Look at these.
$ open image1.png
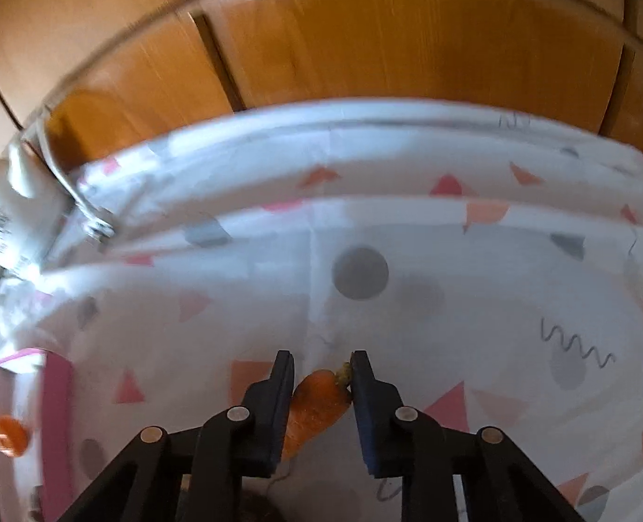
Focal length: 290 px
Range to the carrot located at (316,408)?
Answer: 10.4 centimeters
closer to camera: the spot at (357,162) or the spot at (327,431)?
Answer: The spot at (327,431)
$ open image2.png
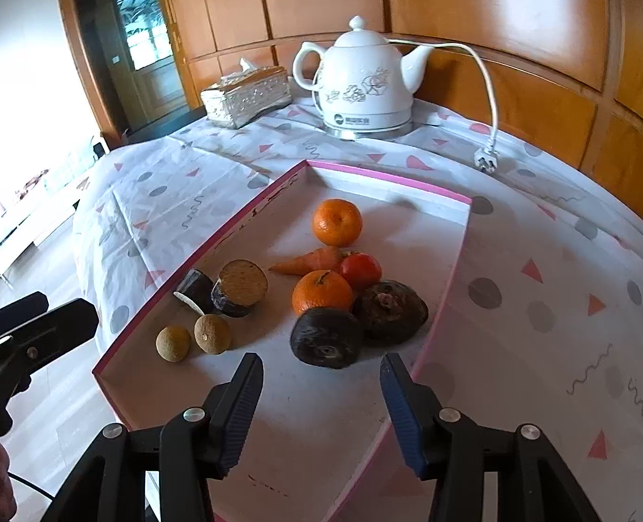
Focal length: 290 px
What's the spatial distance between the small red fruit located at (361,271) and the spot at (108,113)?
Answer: 270.6 centimeters
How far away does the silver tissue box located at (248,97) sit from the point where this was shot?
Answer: 51.0 centimeters
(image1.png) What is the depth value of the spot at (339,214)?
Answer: 15.8 centimeters
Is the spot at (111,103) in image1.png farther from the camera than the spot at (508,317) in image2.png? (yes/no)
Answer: Yes
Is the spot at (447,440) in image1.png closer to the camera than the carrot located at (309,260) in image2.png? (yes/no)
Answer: Yes
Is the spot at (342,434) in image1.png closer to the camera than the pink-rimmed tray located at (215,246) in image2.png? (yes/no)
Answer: Yes
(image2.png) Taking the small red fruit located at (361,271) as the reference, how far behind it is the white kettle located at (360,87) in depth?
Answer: 15.0 centimeters
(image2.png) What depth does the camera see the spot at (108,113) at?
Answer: 170.9 centimeters
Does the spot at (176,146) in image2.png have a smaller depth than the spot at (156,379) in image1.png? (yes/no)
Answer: No
